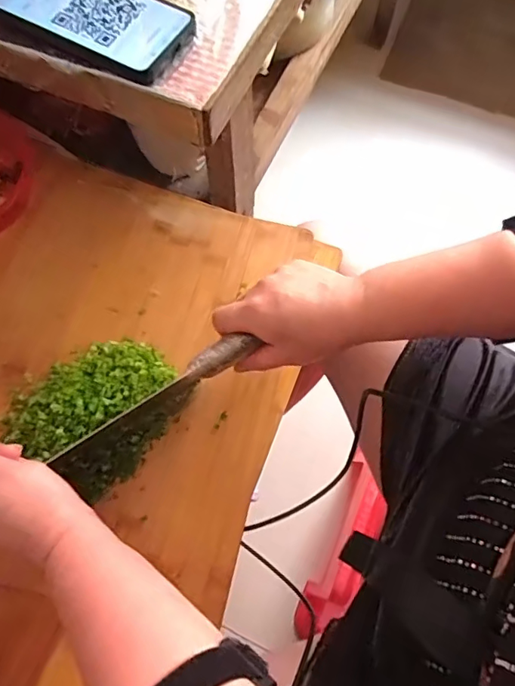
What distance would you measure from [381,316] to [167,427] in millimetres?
216

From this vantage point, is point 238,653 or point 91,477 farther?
point 91,477

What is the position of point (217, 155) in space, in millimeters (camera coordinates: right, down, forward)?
(-48, -228, 587)

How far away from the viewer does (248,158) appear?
0.626 m

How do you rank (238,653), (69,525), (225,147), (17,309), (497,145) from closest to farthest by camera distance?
1. (238,653)
2. (69,525)
3. (17,309)
4. (225,147)
5. (497,145)

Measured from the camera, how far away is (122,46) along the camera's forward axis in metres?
0.363

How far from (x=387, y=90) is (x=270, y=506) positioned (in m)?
1.200

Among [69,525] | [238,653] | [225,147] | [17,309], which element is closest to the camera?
[238,653]

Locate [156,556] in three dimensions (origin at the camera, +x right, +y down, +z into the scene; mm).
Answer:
(-83, 174, 414)

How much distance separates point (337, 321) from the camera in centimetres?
37.0

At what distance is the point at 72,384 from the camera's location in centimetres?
44.3

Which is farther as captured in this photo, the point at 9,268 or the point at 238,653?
the point at 9,268

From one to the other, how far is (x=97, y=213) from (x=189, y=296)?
0.139 m

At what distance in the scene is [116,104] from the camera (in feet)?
1.278

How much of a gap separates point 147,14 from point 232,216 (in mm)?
200

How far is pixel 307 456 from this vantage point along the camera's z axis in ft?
3.076

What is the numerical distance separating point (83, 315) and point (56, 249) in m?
0.082

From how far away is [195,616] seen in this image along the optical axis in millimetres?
304

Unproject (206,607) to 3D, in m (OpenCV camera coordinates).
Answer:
(-0.040, 0.206, 0.399)

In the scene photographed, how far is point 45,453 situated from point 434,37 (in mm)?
1673

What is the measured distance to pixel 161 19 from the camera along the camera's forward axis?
37.3 cm

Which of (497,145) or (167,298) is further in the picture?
(497,145)

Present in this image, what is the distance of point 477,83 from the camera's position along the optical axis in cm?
155.9
